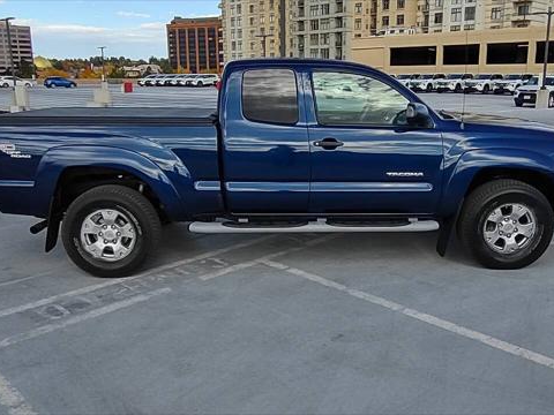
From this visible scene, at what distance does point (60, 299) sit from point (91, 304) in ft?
1.05

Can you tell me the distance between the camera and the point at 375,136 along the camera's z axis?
5.11 m

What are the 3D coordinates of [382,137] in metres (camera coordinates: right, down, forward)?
(0.92, -0.61, 5.11)

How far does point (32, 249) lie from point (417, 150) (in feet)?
13.3

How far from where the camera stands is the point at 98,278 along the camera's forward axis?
210 inches

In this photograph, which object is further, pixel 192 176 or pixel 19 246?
pixel 19 246

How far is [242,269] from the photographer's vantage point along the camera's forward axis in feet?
18.1

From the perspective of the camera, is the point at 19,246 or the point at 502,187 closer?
the point at 502,187

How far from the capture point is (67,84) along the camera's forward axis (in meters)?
76.0

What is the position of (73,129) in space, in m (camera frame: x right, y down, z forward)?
(-1.73, -0.66, 5.05)

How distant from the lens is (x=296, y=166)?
511 cm

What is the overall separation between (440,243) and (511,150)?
42.1 inches

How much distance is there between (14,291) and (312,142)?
111 inches

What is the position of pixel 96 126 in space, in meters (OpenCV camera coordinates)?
(-1.54, -0.70, 5.08)

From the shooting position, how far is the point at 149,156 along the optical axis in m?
5.03

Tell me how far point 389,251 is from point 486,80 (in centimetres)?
4969

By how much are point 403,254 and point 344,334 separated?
6.61 ft

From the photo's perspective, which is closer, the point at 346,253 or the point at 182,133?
the point at 182,133

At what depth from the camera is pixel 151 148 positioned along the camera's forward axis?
5034 millimetres

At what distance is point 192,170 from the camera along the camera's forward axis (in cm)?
509

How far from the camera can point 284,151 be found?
5.09 meters
